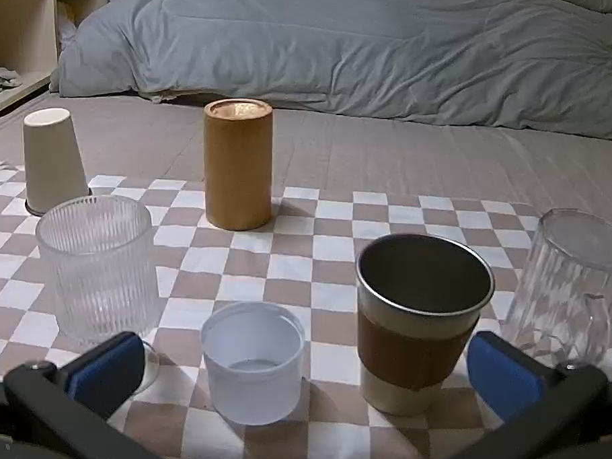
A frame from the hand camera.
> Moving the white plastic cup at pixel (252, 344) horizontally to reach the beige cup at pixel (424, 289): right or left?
right
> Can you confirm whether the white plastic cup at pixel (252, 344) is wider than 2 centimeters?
yep
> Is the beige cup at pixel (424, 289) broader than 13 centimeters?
nope
